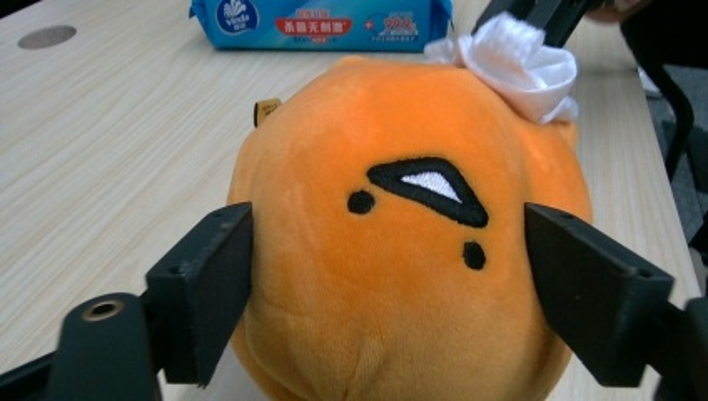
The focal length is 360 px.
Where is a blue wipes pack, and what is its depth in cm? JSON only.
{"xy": [381, 25], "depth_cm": 28.5}
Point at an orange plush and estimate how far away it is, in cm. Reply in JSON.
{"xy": [394, 166], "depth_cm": 8.3}
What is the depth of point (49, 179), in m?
0.22
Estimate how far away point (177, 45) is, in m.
0.33
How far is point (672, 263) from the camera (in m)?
0.17
